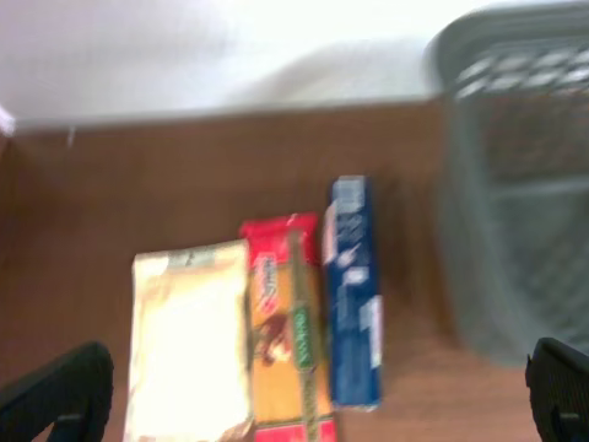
Say how far the blue box at x=352, y=289 is from pixel x=239, y=386. Use millimetres. Return JSON. -> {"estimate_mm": 174}
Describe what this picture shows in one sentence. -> A blurry view of a brown wooden surface with a cream packet, a red and orange packet and a dark blue package side by side, next to a grey plastic bin.
Along the viewing direction, how far away is the pale yellow packet at x=189, y=338? Use millimetres. Return JSON. -> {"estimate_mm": 500}
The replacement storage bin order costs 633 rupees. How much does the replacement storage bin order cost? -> It costs 633 rupees.
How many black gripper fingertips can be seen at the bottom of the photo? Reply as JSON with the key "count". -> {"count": 2}
Find the depth of pixel x=414, y=156. Use millimetres. Return JSON. -> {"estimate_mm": 593}
What's the range from the camera to the blue box at x=352, y=289? Use millimetres. Return JSON. -> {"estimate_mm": 441}
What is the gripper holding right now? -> Nothing, it is empty.
